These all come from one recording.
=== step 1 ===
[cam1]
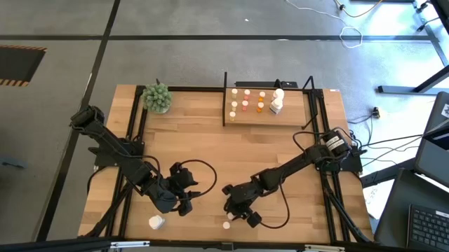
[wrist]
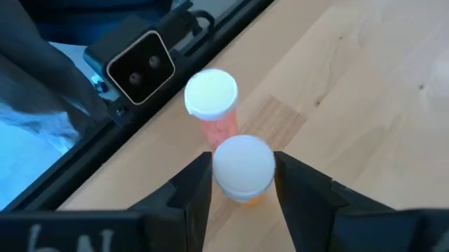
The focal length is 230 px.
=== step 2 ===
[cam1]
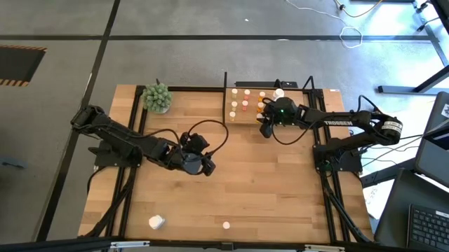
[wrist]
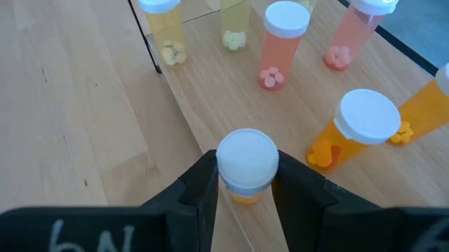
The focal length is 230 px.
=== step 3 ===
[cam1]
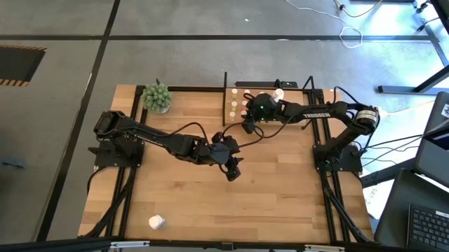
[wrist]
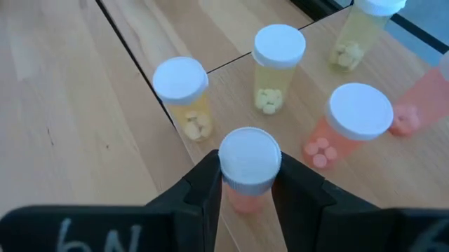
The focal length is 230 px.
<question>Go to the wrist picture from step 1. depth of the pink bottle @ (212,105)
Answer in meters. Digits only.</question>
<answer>0.109</answer>
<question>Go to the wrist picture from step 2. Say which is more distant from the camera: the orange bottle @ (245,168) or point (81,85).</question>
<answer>point (81,85)</answer>
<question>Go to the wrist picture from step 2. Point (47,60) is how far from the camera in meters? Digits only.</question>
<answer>0.264</answer>
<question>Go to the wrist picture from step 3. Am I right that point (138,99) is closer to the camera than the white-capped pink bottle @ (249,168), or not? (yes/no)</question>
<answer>No</answer>
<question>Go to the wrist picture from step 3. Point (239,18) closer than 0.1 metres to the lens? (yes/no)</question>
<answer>No</answer>
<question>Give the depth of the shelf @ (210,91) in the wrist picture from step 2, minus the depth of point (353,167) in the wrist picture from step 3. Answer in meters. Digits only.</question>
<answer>0.039</answer>
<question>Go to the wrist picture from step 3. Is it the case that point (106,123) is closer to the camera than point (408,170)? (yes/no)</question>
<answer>No</answer>
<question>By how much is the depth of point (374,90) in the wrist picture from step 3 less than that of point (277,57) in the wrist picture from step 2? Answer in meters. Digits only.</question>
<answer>0.056</answer>
